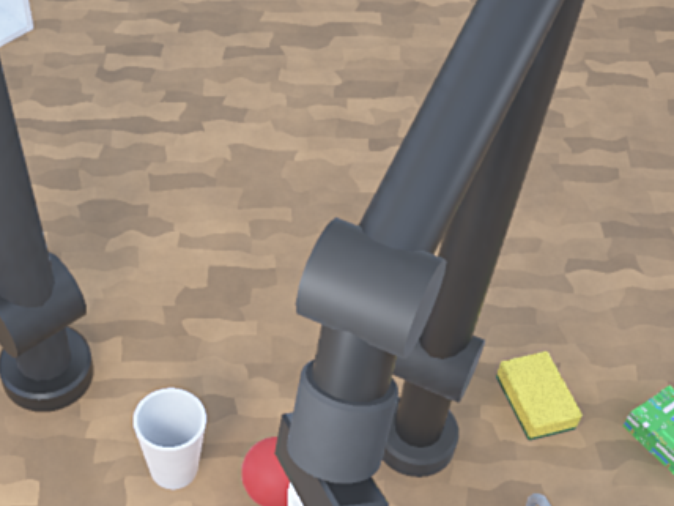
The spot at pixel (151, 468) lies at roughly 108 cm from the camera.
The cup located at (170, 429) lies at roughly 111 cm from the camera.
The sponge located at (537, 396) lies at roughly 119 cm from the camera.
